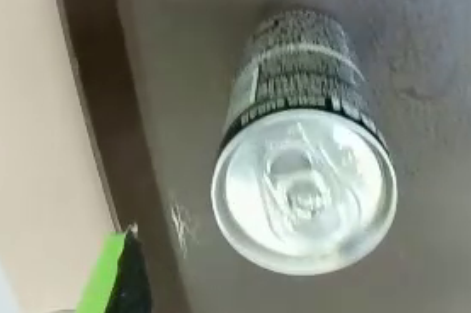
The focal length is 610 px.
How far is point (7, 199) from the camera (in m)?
0.30
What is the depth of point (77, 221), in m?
0.31
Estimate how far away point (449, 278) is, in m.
0.33
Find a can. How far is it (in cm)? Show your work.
Location: (305, 184)
Edge pixels: (215, 171), (372, 121)
Span in pixels = √((372 − 215)² + (171 − 121)²) = 165 px
Physical span ≈ 4.5 cm
Distance = focal length × physical span ÷ span in pixels = 610 × 4.5 ÷ 165 = 16.6 cm
